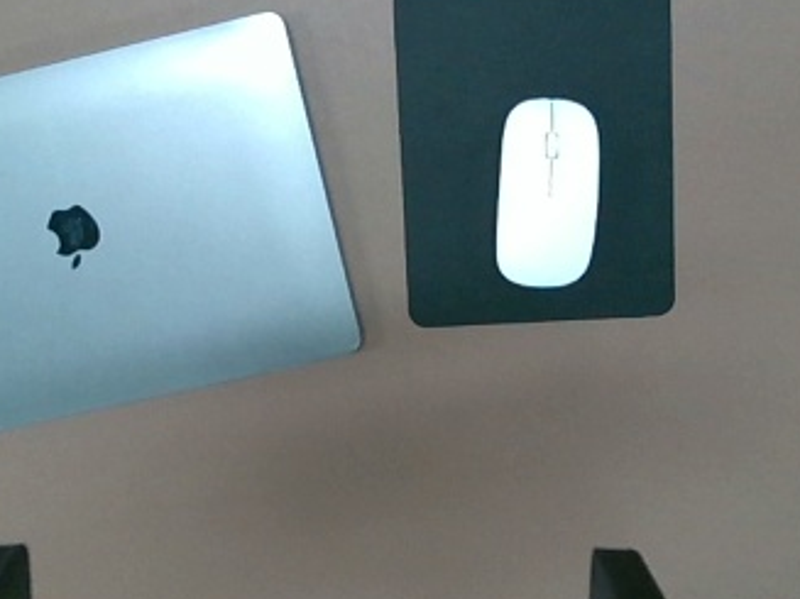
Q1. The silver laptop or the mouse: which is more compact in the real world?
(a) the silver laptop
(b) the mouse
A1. (b) the mouse

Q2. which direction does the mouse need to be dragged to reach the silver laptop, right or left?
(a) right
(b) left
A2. (b) left

